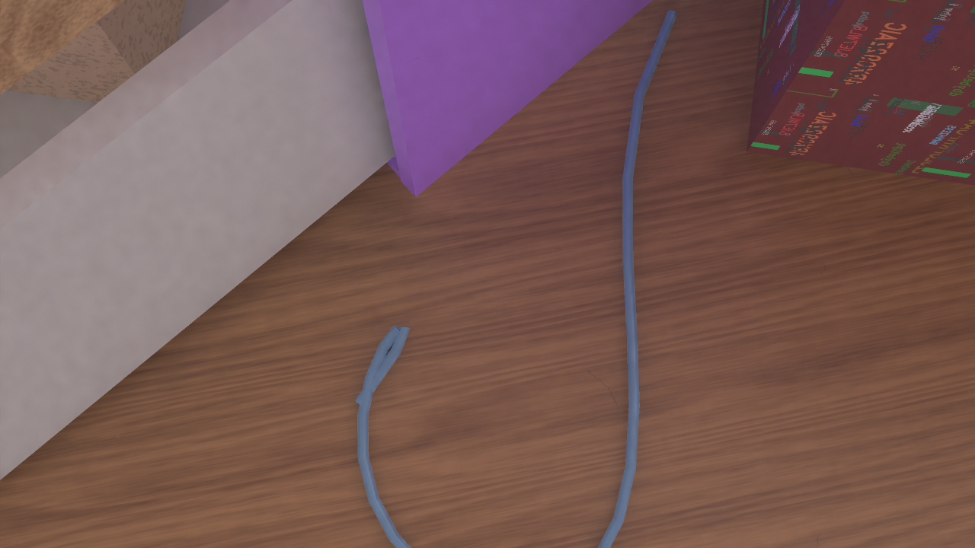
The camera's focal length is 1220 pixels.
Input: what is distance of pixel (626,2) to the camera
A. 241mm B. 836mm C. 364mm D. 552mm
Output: C.
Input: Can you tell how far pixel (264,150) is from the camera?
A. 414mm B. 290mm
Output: B.
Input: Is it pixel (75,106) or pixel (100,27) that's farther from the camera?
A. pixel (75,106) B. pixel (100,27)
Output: A.
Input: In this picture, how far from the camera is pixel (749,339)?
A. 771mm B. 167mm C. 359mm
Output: C.
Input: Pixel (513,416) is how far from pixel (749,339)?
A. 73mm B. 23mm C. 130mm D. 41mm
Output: A.
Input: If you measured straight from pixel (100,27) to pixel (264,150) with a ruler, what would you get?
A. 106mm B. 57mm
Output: B.
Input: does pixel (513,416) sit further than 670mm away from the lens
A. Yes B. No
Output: B.
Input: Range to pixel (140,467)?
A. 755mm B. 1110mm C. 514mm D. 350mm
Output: D.
